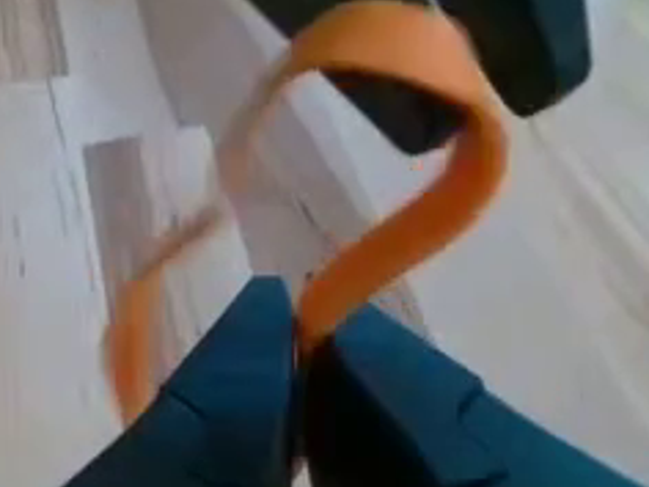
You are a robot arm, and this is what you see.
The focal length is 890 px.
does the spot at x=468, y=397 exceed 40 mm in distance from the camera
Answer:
Yep
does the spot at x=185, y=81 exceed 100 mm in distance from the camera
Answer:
Yep
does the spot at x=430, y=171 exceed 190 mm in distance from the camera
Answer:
Yep
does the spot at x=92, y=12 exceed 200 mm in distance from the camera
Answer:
Yep
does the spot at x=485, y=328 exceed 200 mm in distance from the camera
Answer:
Yep
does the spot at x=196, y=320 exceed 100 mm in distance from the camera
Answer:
Yep
